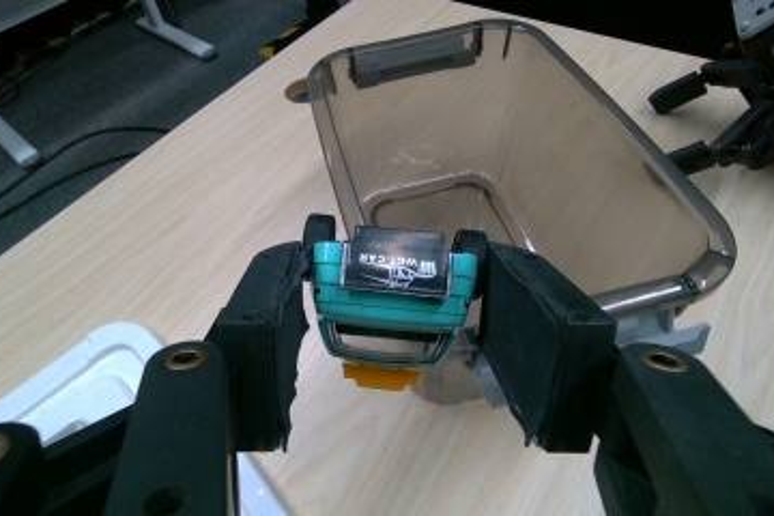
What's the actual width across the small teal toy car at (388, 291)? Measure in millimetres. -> Around 36 millimetres, I'd say.
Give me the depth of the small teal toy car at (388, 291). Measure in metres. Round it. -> That's 0.10 metres.
